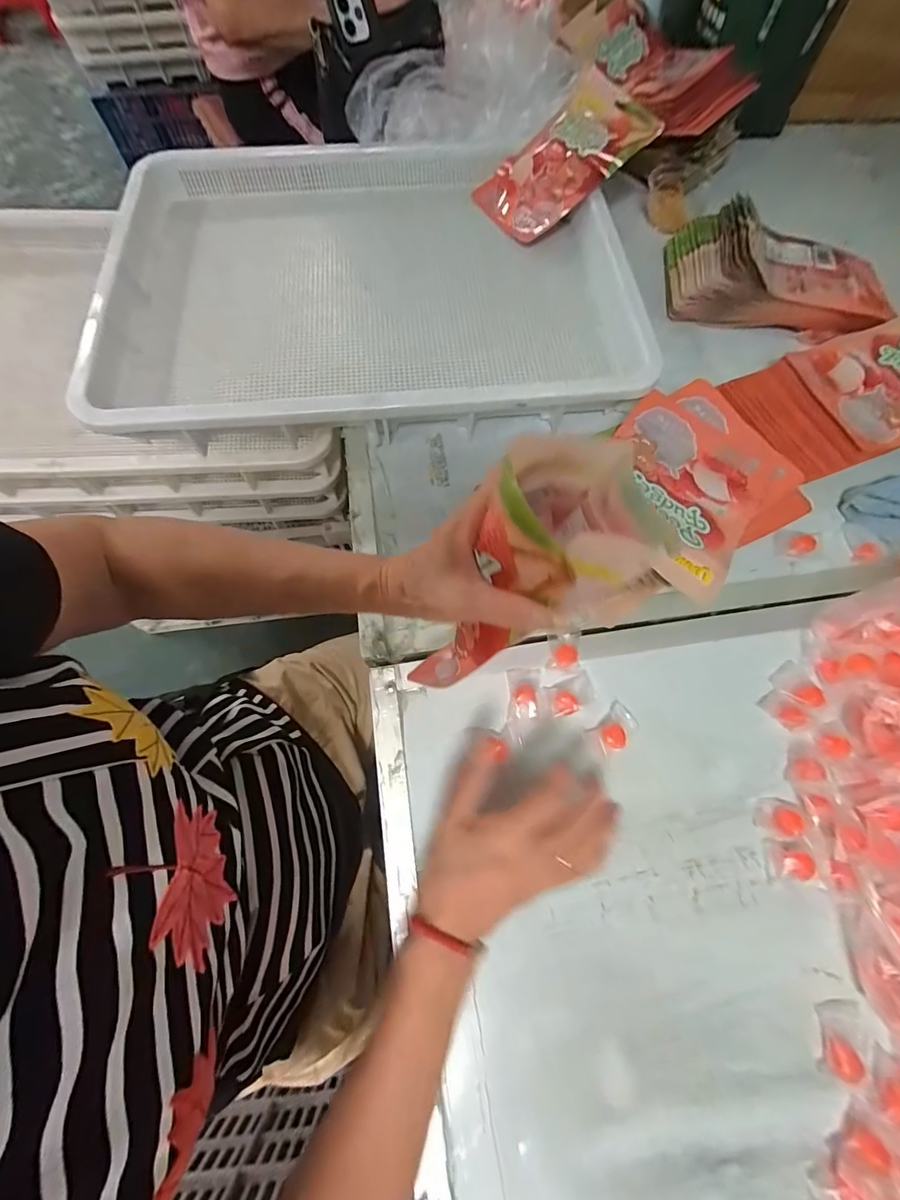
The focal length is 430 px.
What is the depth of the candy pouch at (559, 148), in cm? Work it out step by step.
Edge pixels: (627, 94), (503, 232)
Actual size ≈ 25.3 cm
Size in the image = √((627 − 503)² + (232 − 94)²) = 186 px
Distance = focal length × actual size ÷ size in the image = 430 × 25.3 ÷ 186 = 58.5 cm
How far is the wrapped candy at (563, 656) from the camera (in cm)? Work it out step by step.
Edge pixels: (558, 635), (558, 684)
Actual size ≈ 4.7 cm
Size in the image = 684 − 635 = 49 px
Distance = focal length × actual size ÷ size in the image = 430 × 4.7 ÷ 49 = 41.2 cm
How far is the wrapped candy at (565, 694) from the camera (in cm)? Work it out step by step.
Edge pixels: (544, 693), (593, 693)
Actual size ≈ 4.5 cm
Size in the image = 593 − 544 = 49 px
Distance = focal length × actual size ÷ size in the image = 430 × 4.5 ÷ 49 = 39.5 cm
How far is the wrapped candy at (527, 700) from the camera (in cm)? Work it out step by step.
Edge pixels: (522, 667), (522, 739)
Actual size ≈ 6.6 cm
Size in the image = 739 − 667 = 72 px
Distance = focal length × actual size ÷ size in the image = 430 × 6.6 ÷ 72 = 39.4 cm
